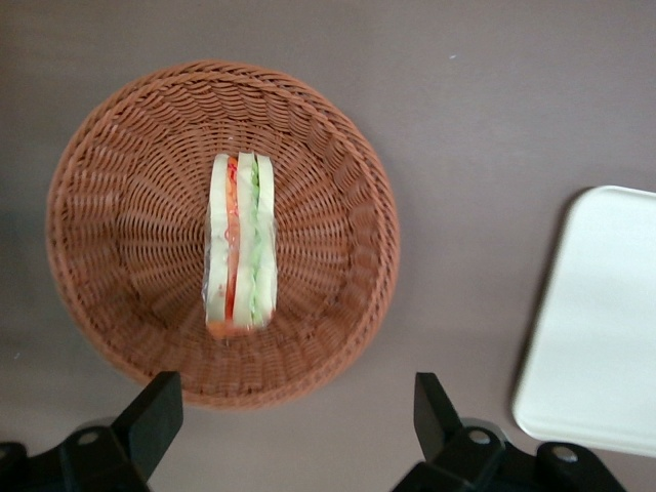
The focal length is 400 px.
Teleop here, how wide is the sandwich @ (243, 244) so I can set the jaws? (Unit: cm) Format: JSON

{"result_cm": 5.1}

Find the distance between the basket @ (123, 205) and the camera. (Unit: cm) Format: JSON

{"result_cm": 36.6}

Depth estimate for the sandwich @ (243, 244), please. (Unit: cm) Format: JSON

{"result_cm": 29.7}

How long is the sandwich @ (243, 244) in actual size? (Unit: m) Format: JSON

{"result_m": 0.147}

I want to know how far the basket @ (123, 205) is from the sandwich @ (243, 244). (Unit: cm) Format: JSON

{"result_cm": 14.9}

